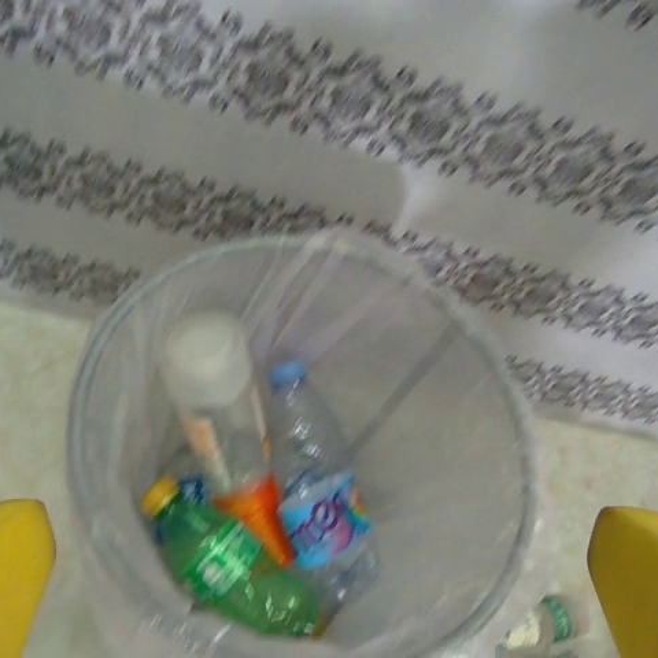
Q: Is the bin at column 450, row 451 positioned to the left or right of the gripper in this frame?
A: right
Q: How far into the scene is the blue-labelled bottle at column 321, row 510, counting from the camera in cm? Leave out the unit.
A: 43.2
Q: Side offset from my fingertips to the green bottle at column 230, row 569 in cm? Leave out the unit. Use signs: + is right.
A: -6.7
Q: From the wrist camera, does the white-capped bottle at column 217, row 398 show up left or right of the gripper?
A: left
